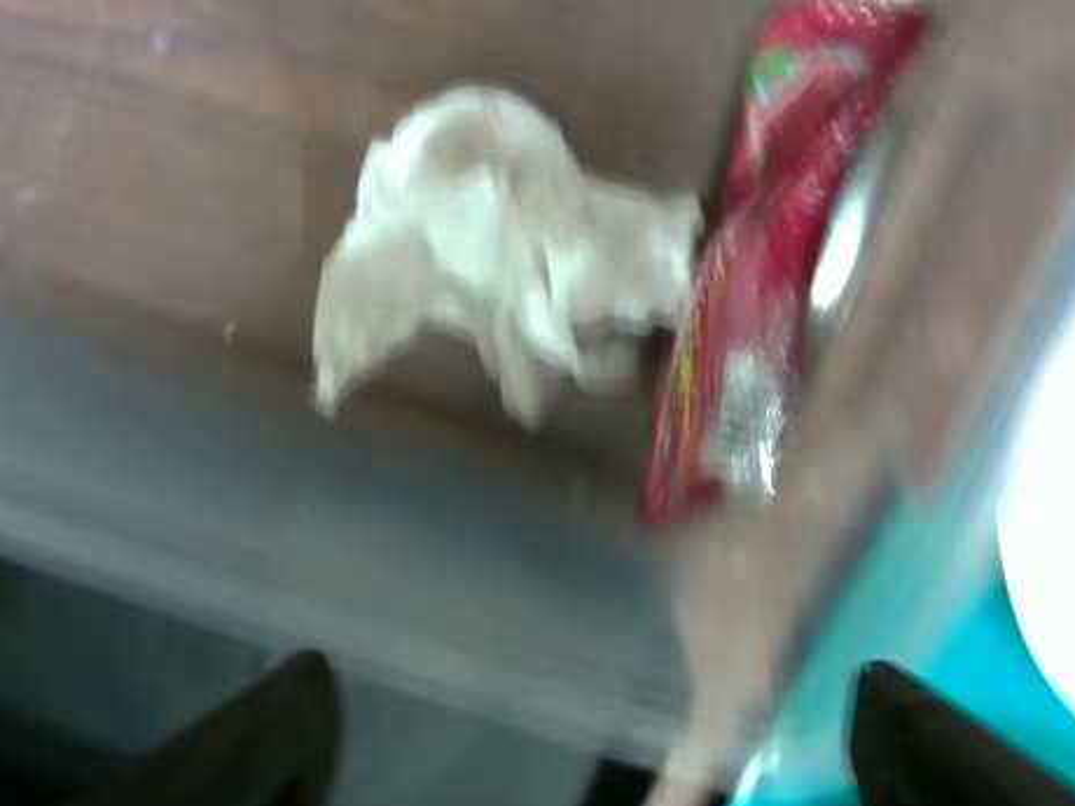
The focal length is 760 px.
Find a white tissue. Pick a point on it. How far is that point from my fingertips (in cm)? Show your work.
Where the fingertips would meet: at (590, 691), depth: about 9.5 cm
White tissue: at (505, 253), depth: about 17.2 cm
Ahead = object depth - fingertip depth = 17.2 - 9.5 = 7.7 cm
Right of the fingertips: about -2.0 cm
Down from the fingertips: about -7.2 cm
Distance = sqrt(ahead^2 + right^2 + down^2) = sqrt(7.7^2 + (-2.0)^2 + (-7.2)^2) = 10.7 cm
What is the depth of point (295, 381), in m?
0.233
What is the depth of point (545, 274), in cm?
17.4
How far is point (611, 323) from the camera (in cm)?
18.4
